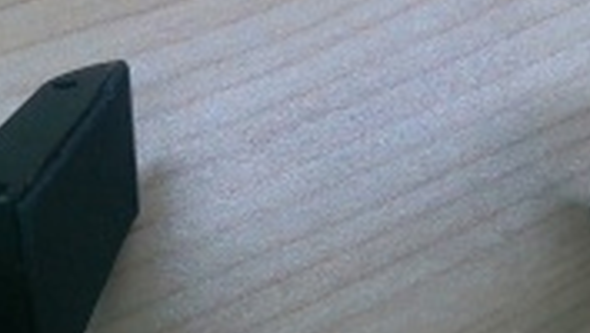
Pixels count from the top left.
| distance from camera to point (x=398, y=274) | 11.1 centimetres. |
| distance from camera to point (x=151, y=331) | 10.8 centimetres. |
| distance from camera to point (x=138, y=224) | 11.3 centimetres. |
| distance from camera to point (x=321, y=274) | 11.1 centimetres. |
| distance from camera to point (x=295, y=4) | 12.7 centimetres. |
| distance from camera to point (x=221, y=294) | 11.0 centimetres. |
